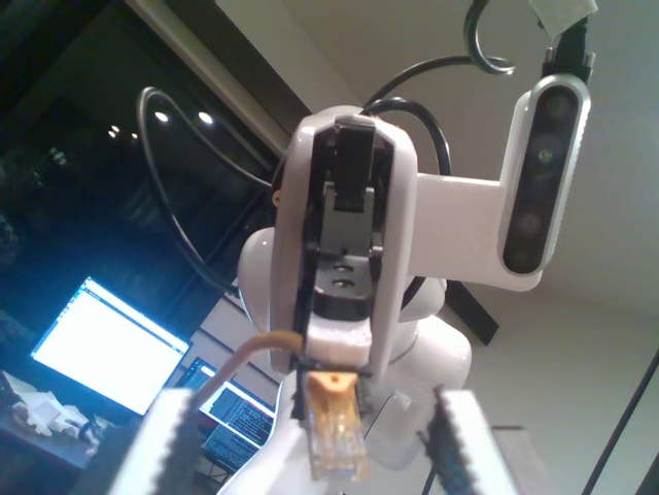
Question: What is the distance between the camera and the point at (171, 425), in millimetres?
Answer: 117 mm

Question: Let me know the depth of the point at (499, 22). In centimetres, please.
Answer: 204.4 cm

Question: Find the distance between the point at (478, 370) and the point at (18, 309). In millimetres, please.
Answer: 2161 mm

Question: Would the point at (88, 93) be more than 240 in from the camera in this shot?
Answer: no

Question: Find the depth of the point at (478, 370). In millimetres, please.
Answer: 3243 mm

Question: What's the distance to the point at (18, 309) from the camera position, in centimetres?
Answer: 250.8 cm

